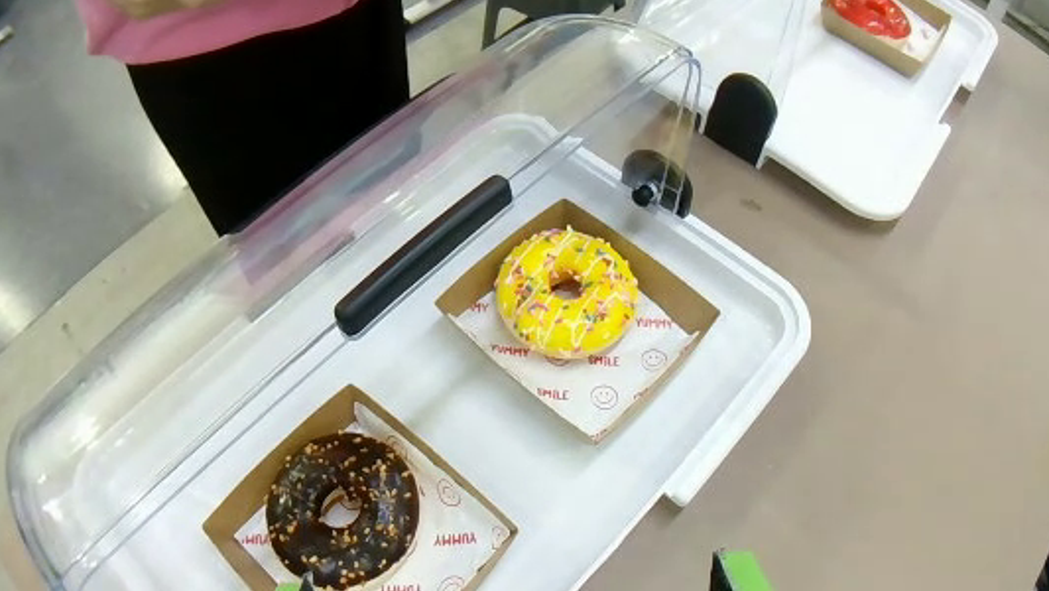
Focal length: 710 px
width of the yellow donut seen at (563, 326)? Something like 9.2 centimetres.
